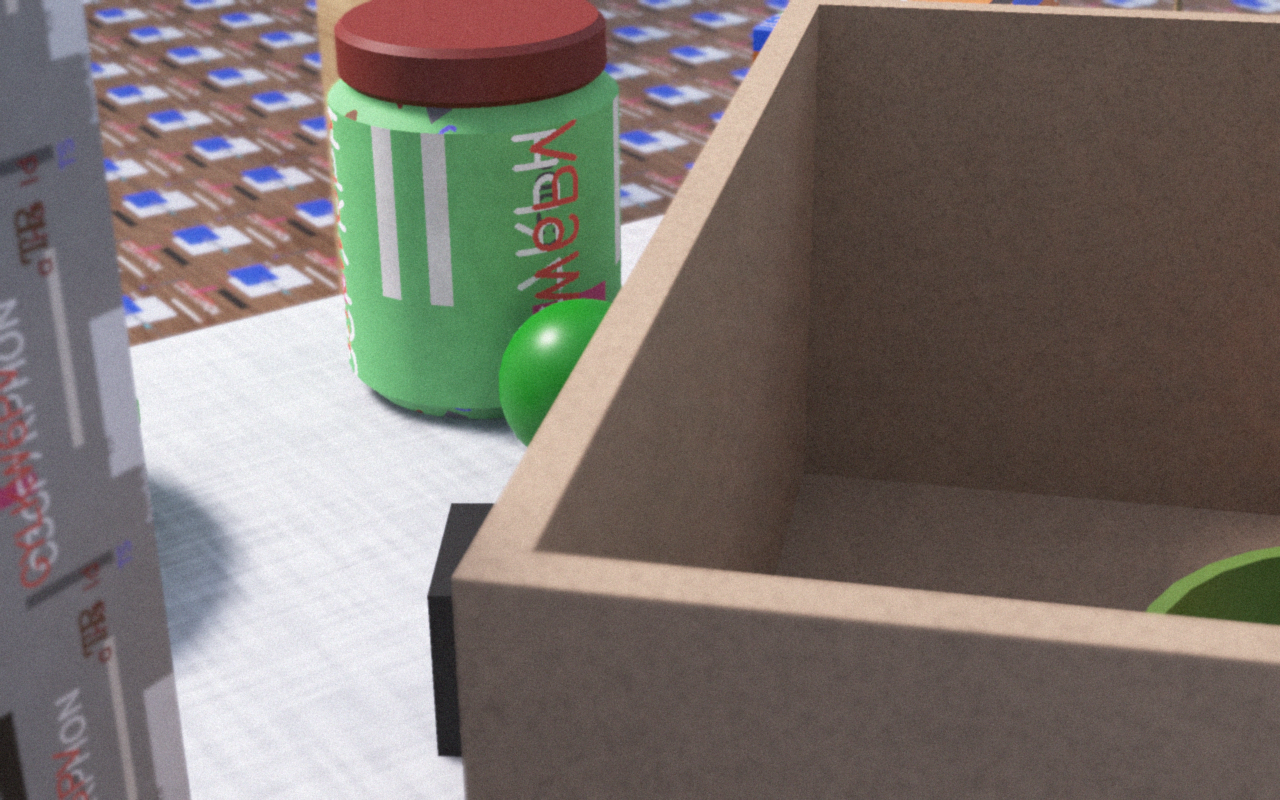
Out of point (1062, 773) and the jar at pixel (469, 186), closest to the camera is point (1062, 773).
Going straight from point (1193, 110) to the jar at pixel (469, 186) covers 174 mm.
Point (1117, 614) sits 187 mm from the camera.
